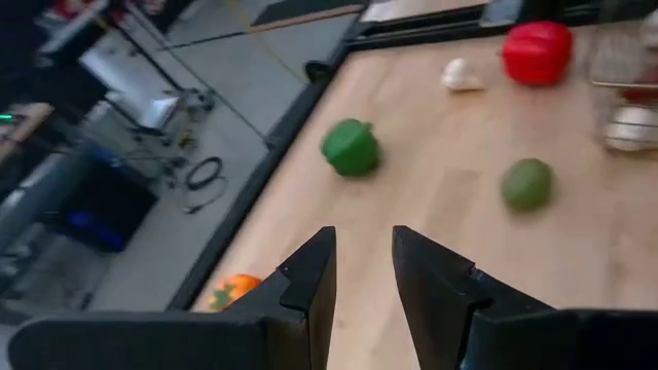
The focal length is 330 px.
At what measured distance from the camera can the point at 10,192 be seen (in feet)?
8.263

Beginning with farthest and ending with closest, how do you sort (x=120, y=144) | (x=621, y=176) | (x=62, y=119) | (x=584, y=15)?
(x=120, y=144) > (x=62, y=119) > (x=584, y=15) > (x=621, y=176)

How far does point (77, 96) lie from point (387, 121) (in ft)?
9.684

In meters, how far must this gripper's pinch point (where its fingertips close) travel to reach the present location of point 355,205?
0.388

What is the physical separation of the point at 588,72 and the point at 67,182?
255.7cm

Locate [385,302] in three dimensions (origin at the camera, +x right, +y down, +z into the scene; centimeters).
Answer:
(6.3, 13.6, 39.4)

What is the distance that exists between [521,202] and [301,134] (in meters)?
0.414

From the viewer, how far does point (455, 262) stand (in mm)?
77

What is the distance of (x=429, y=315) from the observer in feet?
0.244

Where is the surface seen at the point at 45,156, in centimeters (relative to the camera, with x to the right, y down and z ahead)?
(-203.5, -22.4, 234.5)

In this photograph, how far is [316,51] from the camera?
2661 mm

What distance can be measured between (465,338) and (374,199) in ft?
1.411

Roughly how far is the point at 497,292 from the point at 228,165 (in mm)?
2330

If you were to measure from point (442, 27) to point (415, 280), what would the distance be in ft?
2.177

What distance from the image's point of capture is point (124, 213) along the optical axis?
7.430ft

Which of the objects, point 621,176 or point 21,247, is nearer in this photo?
point 621,176

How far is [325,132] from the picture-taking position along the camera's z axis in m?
0.626

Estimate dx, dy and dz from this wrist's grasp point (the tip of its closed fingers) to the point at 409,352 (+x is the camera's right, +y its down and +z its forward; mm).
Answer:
(73, 155, 243)

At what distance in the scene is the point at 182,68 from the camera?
3.372m

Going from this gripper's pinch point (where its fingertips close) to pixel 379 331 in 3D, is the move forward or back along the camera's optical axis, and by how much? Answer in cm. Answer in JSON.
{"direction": "forward", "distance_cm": 26.8}

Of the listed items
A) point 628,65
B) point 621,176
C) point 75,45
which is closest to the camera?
point 621,176

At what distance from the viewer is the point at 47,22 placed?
234.6cm

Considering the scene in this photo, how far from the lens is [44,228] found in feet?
7.157

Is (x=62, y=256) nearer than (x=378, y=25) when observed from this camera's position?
No

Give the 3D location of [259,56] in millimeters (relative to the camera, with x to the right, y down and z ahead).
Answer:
(-671, -1234, 3098)

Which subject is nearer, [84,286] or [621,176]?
[621,176]

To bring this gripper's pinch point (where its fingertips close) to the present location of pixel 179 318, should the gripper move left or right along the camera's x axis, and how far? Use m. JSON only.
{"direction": "left", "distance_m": 0.027}
